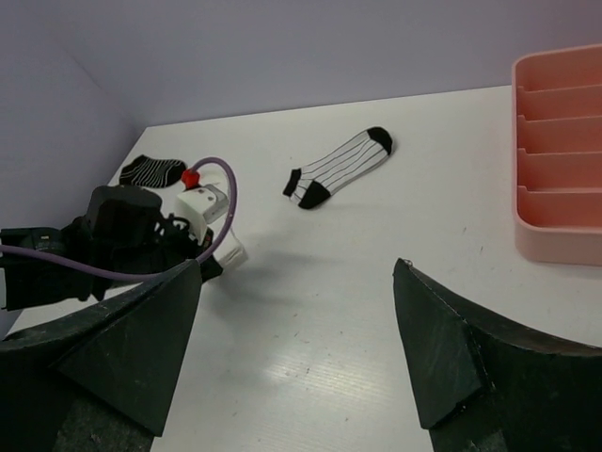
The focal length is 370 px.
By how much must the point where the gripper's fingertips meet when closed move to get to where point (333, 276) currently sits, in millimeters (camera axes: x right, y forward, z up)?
(41, 381, -56)

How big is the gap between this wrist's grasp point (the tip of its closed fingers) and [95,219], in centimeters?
32.5

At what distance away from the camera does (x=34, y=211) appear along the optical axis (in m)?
0.786

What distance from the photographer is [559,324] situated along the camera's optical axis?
15.61 inches

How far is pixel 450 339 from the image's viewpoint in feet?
0.286

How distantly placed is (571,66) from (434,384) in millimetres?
597

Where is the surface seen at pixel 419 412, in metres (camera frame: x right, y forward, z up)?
(0.034, 0.112, -0.058)

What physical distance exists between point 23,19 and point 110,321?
3.226 ft

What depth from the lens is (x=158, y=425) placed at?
109mm

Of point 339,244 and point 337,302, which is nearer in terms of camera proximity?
point 337,302

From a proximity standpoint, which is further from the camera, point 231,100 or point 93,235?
point 231,100

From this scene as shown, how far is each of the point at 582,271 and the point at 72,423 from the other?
0.500 m

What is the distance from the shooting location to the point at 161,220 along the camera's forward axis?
19.16 inches

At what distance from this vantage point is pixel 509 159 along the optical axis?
0.538 metres

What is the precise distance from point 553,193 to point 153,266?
0.480 meters

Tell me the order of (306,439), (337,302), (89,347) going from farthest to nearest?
1. (337,302)
2. (306,439)
3. (89,347)

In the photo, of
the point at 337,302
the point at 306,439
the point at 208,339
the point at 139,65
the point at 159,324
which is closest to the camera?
the point at 159,324

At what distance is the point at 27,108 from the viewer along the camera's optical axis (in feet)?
2.544

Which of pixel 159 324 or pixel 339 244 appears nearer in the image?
pixel 159 324

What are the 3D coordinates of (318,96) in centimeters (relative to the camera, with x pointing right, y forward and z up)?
(2.0, 75.3, 26.0)

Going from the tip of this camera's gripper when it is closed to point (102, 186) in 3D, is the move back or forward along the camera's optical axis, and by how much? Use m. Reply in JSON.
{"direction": "forward", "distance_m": 0.248}

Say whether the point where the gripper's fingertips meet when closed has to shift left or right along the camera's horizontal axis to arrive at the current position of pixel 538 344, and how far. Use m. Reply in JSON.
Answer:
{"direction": "right", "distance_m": 0.049}

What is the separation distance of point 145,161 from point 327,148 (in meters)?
0.466

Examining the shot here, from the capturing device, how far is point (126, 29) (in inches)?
29.06

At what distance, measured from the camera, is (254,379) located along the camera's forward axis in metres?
0.486

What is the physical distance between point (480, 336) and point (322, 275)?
46.4 centimetres

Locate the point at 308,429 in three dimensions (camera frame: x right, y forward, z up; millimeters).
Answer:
(0, 427, -239)
